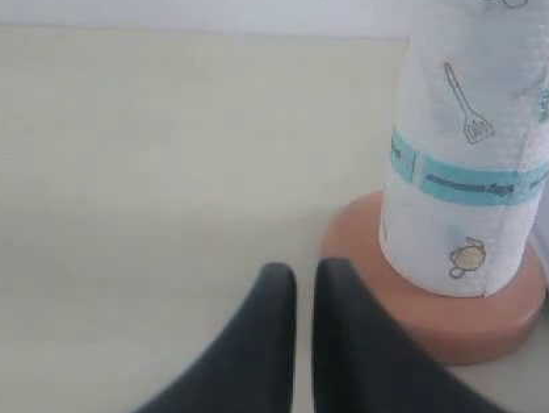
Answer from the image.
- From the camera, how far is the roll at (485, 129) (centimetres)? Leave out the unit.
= 26.8
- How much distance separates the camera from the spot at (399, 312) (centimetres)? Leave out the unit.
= 34.4
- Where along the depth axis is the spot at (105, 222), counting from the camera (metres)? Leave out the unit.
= 0.423
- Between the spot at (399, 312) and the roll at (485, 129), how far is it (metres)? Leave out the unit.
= 0.119
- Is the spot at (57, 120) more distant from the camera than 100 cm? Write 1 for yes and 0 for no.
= 0
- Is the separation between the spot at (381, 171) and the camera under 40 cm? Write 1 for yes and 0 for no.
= 0
